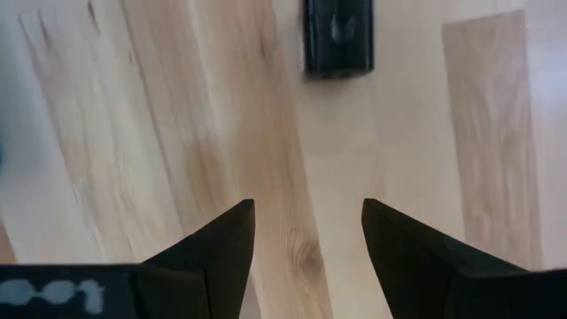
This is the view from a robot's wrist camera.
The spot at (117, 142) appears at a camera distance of 16 centimeters.
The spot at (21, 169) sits 16 centimeters from the camera.
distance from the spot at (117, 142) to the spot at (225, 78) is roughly 7 centimeters
